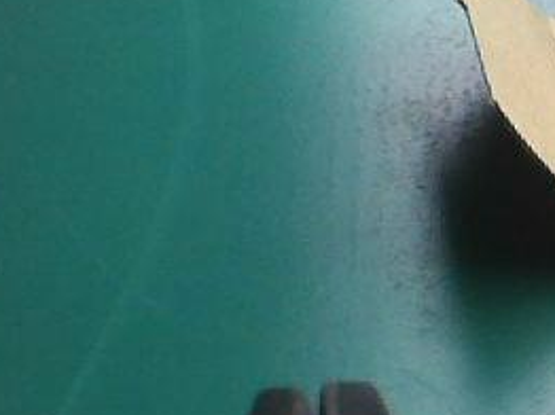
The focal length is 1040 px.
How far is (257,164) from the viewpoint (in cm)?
44.1

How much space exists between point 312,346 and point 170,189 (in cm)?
10.7

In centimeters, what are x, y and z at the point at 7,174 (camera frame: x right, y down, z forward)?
(-11.5, -1.4, 45.0)

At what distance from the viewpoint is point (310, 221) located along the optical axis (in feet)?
1.346

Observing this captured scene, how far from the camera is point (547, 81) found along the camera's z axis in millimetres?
419

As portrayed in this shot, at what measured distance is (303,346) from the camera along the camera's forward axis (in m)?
0.360

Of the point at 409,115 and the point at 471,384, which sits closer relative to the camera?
the point at 471,384

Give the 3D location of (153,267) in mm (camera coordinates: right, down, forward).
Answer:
(-47, 23, 398)

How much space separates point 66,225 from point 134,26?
15.3 centimetres

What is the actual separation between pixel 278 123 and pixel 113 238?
0.096m

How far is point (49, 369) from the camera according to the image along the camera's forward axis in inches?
14.30

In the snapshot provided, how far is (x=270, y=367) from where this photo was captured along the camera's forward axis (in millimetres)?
355

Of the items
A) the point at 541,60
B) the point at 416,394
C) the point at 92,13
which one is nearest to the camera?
the point at 416,394

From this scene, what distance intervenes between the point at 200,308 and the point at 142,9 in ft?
0.737

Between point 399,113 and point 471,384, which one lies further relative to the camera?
point 399,113

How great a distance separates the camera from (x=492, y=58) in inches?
14.14

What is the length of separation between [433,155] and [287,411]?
33.7 cm

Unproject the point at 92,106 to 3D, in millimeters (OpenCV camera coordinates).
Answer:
(-85, -47, 484)

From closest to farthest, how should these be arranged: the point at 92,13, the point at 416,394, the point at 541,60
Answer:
the point at 416,394 → the point at 541,60 → the point at 92,13

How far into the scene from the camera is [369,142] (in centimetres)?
44.6

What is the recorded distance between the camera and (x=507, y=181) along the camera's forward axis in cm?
41.9

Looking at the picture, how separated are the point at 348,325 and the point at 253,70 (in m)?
0.172

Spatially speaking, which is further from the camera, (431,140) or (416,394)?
(431,140)
